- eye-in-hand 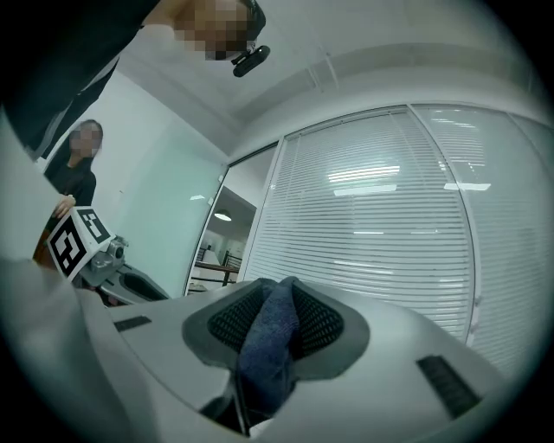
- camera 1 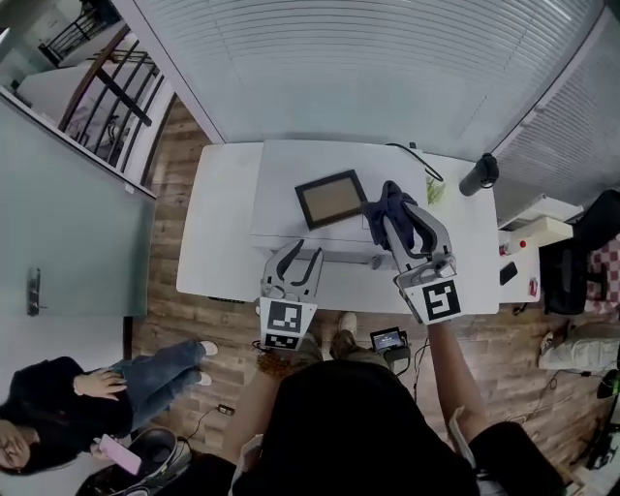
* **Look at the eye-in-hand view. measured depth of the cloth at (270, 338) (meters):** 0.07
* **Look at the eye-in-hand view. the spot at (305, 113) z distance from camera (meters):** 1.15
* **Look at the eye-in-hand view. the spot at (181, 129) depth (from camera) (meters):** 1.19
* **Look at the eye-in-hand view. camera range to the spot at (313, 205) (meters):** 0.71
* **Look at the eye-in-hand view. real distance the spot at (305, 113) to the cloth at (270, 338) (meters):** 1.64
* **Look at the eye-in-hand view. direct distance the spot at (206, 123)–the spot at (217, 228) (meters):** 2.44
